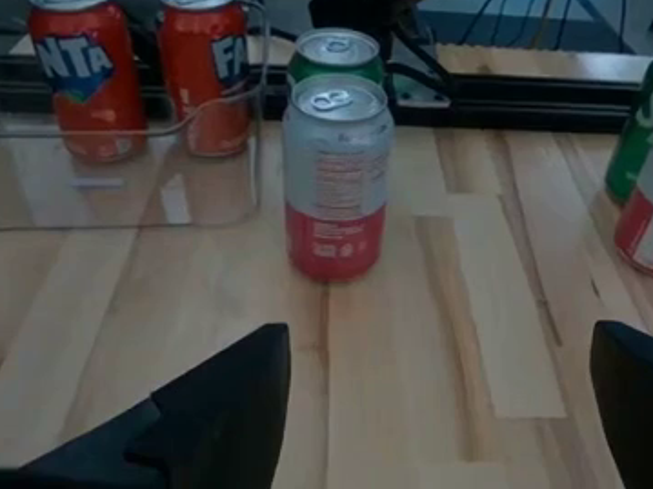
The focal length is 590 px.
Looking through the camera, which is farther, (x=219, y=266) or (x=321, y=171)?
(x=219, y=266)

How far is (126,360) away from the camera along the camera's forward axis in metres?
0.349

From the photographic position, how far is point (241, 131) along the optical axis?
0.474 metres

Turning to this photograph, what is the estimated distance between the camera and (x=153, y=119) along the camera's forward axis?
0.537m

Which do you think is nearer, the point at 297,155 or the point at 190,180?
the point at 297,155

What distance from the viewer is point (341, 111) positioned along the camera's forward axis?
32.5 cm

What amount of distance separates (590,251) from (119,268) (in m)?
0.334

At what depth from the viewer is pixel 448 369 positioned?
1.134 ft

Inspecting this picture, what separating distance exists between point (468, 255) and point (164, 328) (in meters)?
0.211

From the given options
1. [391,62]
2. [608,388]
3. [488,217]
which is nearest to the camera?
[608,388]

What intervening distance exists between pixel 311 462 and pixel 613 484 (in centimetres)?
15.6

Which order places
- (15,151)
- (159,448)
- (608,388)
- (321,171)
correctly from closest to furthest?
1. (159,448)
2. (608,388)
3. (321,171)
4. (15,151)

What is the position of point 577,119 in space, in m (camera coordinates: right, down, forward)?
(0.240, -0.120, 0.545)

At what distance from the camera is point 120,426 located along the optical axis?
0.068 meters

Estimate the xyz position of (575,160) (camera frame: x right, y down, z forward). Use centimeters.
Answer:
(22.4, -7.5, 51.2)

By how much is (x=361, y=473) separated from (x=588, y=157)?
367 mm

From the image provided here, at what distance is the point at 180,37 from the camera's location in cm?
42.4

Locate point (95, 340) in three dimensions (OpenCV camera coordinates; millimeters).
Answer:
(-135, 57, 359)

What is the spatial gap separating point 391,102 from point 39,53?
0.935 ft

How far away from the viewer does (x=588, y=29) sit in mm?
3030

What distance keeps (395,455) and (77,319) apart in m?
0.209

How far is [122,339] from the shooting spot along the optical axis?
1.183ft
